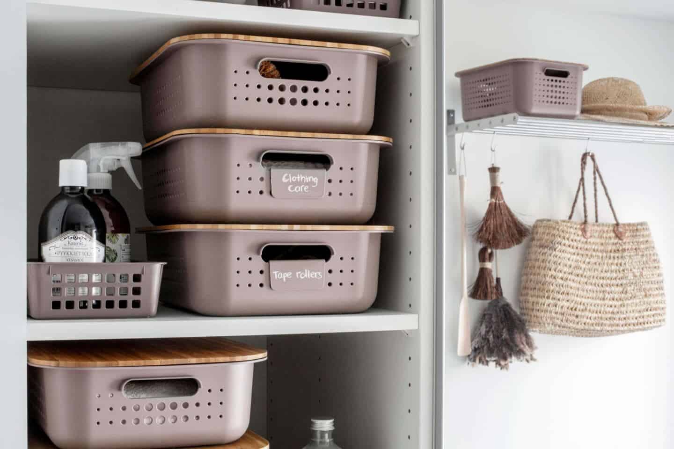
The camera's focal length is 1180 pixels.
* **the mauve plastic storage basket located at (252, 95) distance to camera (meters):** 1.40
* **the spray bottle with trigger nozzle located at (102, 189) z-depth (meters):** 1.48
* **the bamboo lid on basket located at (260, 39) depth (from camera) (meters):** 1.38
